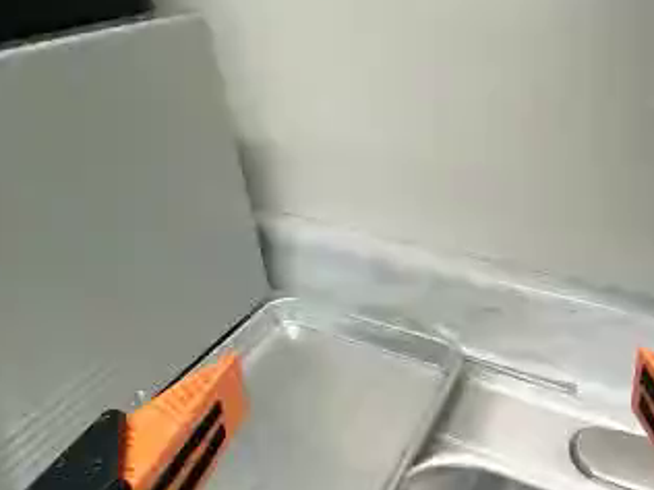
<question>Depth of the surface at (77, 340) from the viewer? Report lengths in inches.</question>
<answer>Roughly 16.2 in from the viewpoint.</answer>
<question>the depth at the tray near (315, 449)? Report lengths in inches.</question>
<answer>17.4 in from the camera.</answer>
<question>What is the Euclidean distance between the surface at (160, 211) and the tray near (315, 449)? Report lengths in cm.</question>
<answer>Estimated: 24.1 cm.</answer>
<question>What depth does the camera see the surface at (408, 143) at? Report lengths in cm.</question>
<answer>I'd say 46.6 cm.</answer>
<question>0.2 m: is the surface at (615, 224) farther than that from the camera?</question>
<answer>Yep</answer>
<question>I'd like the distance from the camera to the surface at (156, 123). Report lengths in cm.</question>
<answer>It's about 42.5 cm away.</answer>
